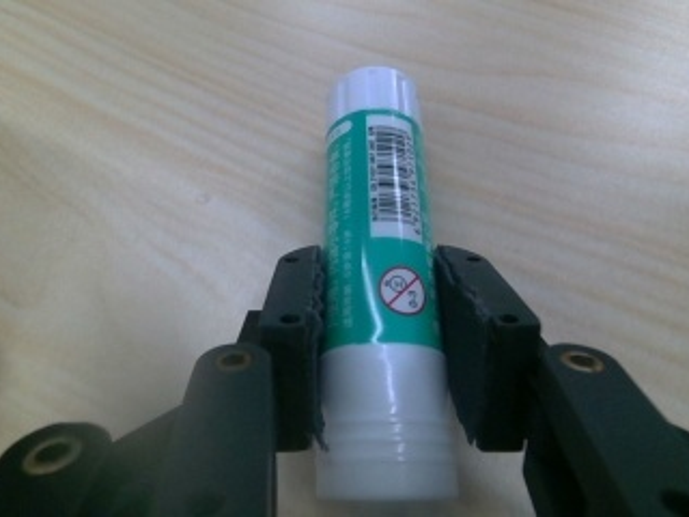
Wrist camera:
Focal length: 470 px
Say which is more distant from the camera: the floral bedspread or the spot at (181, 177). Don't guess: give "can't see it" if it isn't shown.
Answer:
can't see it
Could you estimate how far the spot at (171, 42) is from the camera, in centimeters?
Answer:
~16.1 cm.
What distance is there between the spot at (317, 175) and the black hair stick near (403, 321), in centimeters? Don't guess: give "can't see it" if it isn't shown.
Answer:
can't see it
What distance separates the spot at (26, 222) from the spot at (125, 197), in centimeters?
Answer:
~2.8 cm.
